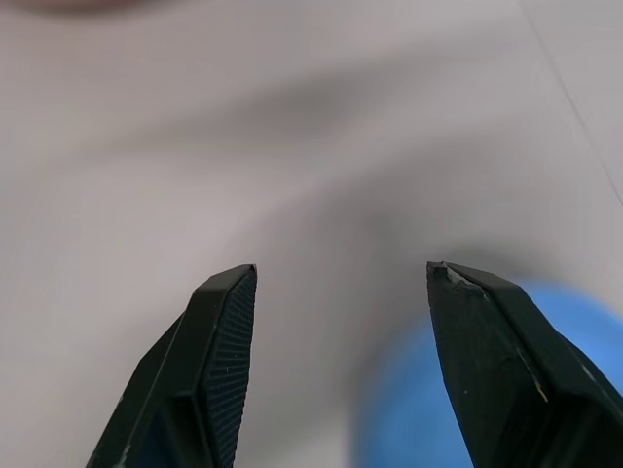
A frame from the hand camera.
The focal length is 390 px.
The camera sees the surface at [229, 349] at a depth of 7 centimetres.
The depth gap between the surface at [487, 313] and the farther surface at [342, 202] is 12 centimetres.
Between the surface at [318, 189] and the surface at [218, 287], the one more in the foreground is the surface at [218, 287].
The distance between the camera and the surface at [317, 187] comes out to 19 centimetres.
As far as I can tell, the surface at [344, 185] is 19 centimetres from the camera.
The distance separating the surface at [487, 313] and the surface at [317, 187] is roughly 13 centimetres.
